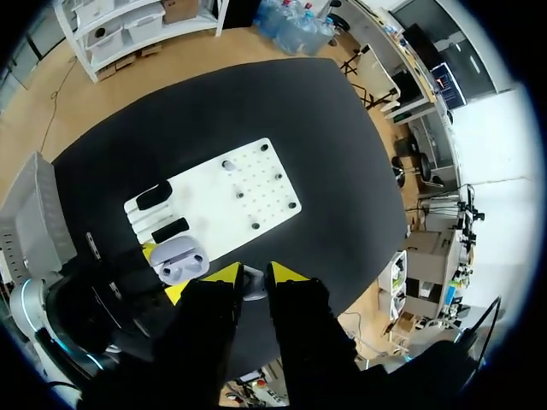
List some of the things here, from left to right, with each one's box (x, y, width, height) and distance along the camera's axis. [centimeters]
white pegboard: [124, 138, 178, 123]; 30.6 cm
white plastic bin: [378, 250, 29, 45]; 116.1 cm
white plastic bin: [379, 284, 27, 37]; 114.5 cm

